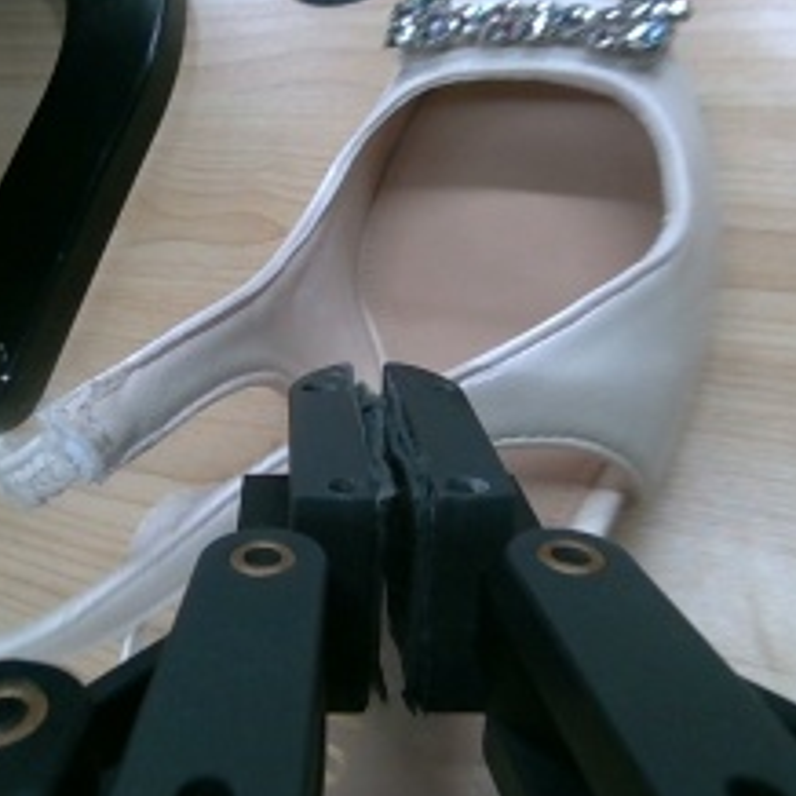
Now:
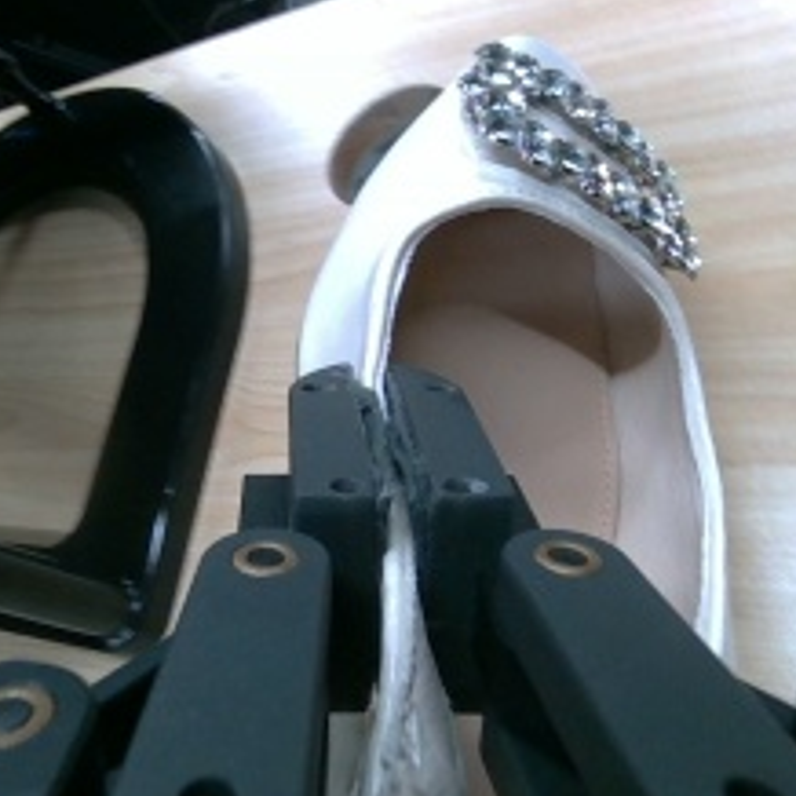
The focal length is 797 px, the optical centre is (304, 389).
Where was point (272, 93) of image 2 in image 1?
out of view
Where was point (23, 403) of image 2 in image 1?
out of view
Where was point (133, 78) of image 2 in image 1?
out of view
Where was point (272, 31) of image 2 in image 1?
out of view
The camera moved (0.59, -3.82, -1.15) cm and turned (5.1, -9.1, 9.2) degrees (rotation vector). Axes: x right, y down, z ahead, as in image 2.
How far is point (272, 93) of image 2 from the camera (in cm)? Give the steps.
Same point in image 1: out of view, so can't triangulate
Depth by eye ≈ 31.5 cm
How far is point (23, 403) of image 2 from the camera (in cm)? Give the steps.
Same point in image 1: out of view, so can't triangulate
Depth by eye ≈ 31.9 cm
